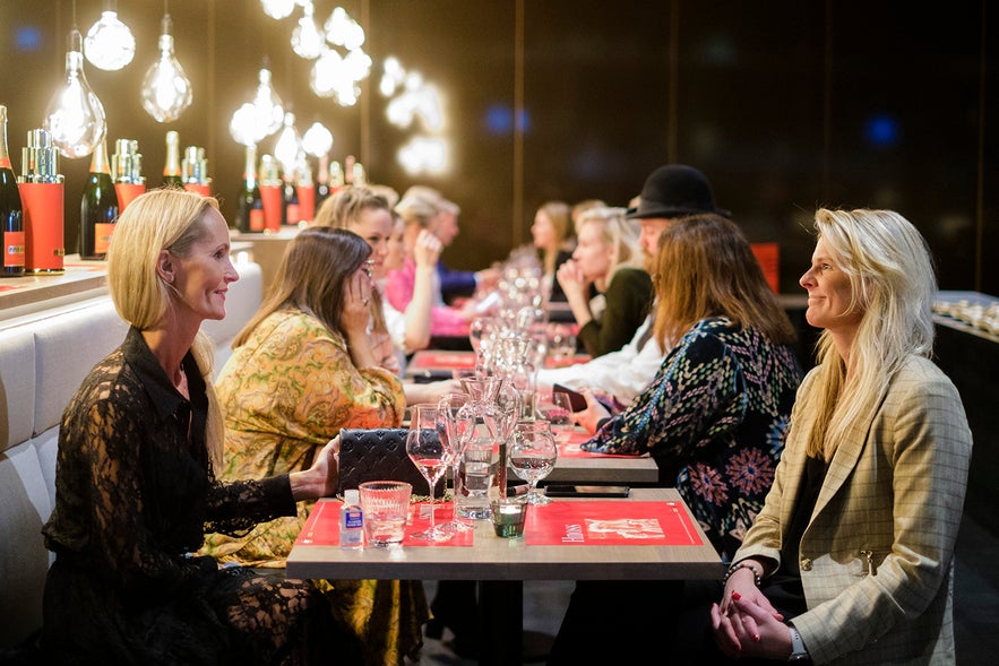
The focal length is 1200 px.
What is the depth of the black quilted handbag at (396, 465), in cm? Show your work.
Edges: (338, 479), (445, 479)
Actual span ≈ 22.7 cm
Apparent span = 445 - 338 = 107 px
Depth = focal length * actual span / apparent span = 1200 * 22.7 / 107 = 254.6 cm
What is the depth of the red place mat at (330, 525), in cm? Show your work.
Edges: (305, 523), (473, 526)
Actual span ≈ 33.5 cm
Apparent span = sqrt((473 - 305)^2 + (526 - 523)^2) = 168 px
Depth = focal length * actual span / apparent span = 1200 * 33.5 / 168 = 239.3 cm
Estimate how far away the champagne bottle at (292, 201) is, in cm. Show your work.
Edges: (292, 172), (293, 225)
Actual span ≈ 30.5 cm
Apparent span = sqrt((293 - 292)^2 + (225 - 172)^2) = 53 px
Depth = focal length * actual span / apparent span = 1200 * 30.5 / 53 = 690.6 cm
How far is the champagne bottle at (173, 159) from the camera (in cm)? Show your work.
Edges: (172, 130), (172, 188)
Actual span ≈ 22.2 cm
Apparent span = 188 - 130 = 58 px
Depth = focal length * actual span / apparent span = 1200 * 22.2 / 58 = 459.3 cm
